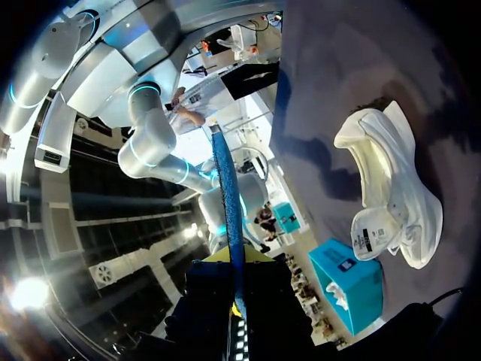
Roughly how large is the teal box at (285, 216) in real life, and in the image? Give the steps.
Physical size ≈ 30.6 cm
Edges: (279, 203), (292, 231)
Size in pixels = √((292 − 279)² + (231 − 203)²) = 31 px
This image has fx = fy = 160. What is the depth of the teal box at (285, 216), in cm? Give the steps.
Depth = focal length × physical size ÷ size in pixels = 160 × 30.6 ÷ 31 = 157.9 cm
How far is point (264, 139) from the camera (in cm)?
349.9
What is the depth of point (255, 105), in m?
2.79
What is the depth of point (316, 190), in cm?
60.9
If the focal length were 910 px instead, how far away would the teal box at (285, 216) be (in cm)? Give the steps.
Depth = focal length × physical size ÷ size in pixels = 910 × 30.6 ÷ 31 = 898.3 cm
